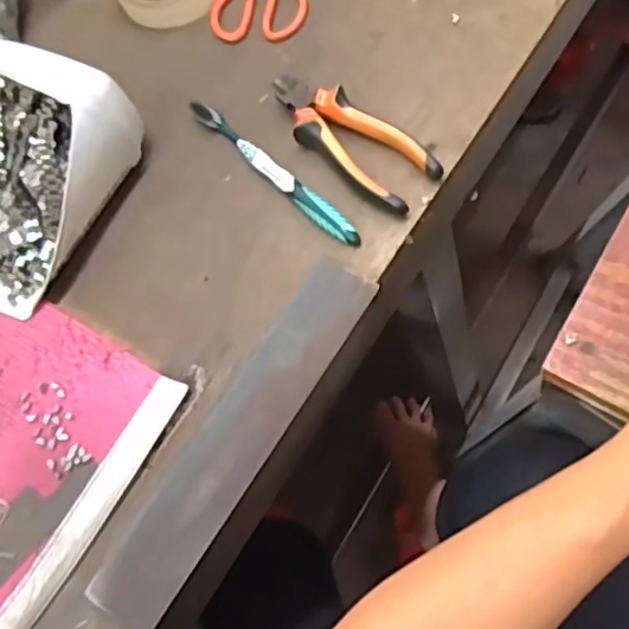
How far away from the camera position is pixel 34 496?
466mm

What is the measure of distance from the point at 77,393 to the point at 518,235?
2.523 ft

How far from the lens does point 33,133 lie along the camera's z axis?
513mm

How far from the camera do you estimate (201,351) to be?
48.3 cm

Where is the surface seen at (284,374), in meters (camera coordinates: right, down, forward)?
(-0.016, 0.037, 0.460)

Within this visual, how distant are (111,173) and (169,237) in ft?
0.201

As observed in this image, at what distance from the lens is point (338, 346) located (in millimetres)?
458

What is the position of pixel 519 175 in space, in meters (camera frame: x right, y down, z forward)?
(0.410, -0.279, 1.309)

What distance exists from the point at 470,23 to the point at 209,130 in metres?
0.226

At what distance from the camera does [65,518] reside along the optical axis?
458 mm

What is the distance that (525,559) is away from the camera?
0.325 meters

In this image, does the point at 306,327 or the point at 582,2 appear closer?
the point at 306,327

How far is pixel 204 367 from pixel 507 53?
0.326 m

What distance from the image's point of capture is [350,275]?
47.3cm

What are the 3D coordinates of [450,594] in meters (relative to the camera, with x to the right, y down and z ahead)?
(0.066, 0.130, 0.330)

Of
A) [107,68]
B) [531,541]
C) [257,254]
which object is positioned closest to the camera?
[531,541]

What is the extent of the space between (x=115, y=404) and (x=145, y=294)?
82 mm

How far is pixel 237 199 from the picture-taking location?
0.523m

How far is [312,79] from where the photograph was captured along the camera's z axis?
53.1 cm

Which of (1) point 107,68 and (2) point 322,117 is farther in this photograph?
(1) point 107,68

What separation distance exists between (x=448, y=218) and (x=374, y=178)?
77mm

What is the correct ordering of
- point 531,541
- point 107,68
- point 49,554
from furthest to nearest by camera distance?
point 107,68
point 49,554
point 531,541
